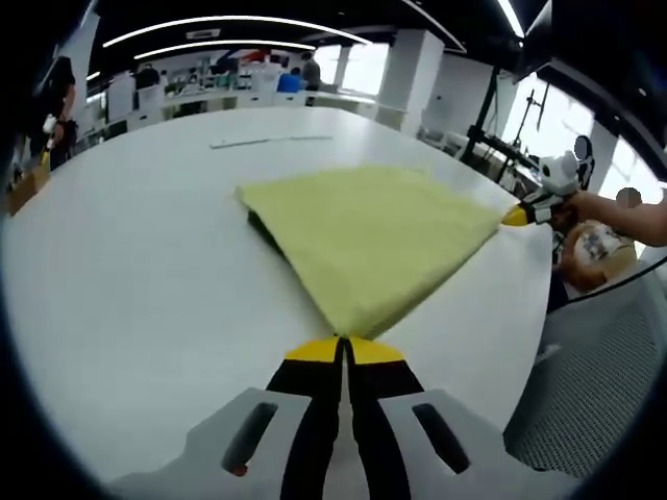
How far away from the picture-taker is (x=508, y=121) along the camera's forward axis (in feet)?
9.223

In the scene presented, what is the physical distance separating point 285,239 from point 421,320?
135 millimetres

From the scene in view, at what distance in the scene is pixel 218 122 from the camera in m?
0.545

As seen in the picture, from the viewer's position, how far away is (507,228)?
335 mm

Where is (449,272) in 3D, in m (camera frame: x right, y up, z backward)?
(0.109, -0.026, -0.207)

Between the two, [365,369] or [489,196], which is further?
[489,196]

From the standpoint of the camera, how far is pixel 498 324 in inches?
6.60

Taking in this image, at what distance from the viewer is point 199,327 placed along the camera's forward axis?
0.121 metres

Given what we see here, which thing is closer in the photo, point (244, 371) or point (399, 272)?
point (244, 371)

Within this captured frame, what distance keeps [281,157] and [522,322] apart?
426mm

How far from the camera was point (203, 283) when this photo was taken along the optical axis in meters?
0.145

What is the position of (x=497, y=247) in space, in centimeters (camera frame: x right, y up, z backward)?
(23.2, -0.1, -27.4)

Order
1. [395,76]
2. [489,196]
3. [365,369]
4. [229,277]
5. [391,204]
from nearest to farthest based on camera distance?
[365,369] < [229,277] < [391,204] < [489,196] < [395,76]

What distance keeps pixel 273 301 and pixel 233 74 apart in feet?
20.413

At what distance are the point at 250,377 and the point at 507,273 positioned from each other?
11.79 inches

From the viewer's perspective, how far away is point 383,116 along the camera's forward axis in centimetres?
320.2

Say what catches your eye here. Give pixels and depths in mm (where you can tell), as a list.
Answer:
- white worktop [137, 313]
- yellow garment [366, 232]: 226 mm

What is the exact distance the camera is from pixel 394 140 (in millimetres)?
638
